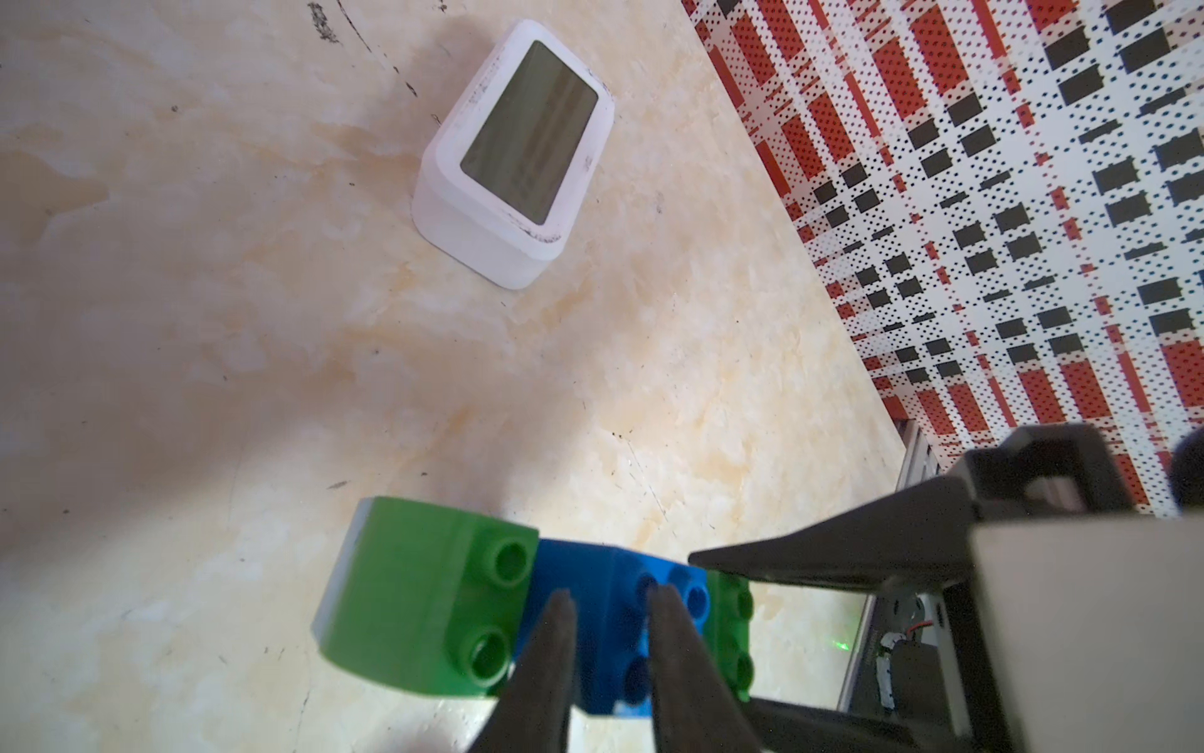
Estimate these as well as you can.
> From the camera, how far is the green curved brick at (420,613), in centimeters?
That's 8.5 centimeters.
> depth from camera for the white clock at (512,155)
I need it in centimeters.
21.5 centimeters from the camera.
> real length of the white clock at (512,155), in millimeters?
Probably 140 millimeters.
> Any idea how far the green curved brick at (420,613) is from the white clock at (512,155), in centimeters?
About 19.8 centimeters, straight-line.
